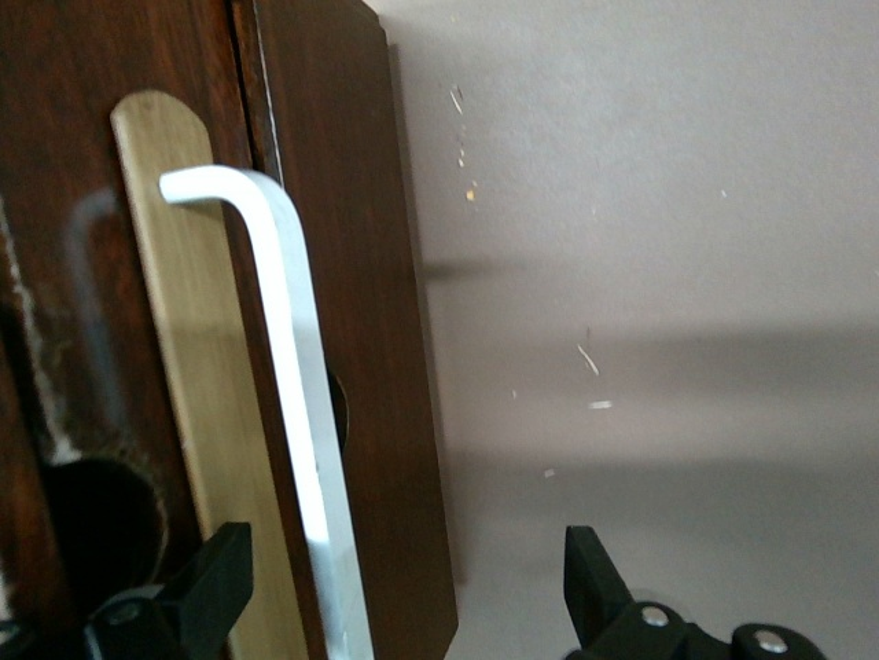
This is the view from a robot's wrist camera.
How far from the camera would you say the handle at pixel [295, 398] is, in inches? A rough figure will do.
5 inches.
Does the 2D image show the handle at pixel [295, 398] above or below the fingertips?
The handle at pixel [295, 398] appears above the fingertips in the 2D image.
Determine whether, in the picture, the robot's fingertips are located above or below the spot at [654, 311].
The robot's fingertips appear below the spot at [654, 311] in the picture.
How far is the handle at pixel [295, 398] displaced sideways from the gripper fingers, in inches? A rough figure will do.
1 inch to the left.
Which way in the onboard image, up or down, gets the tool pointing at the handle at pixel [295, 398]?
Up.
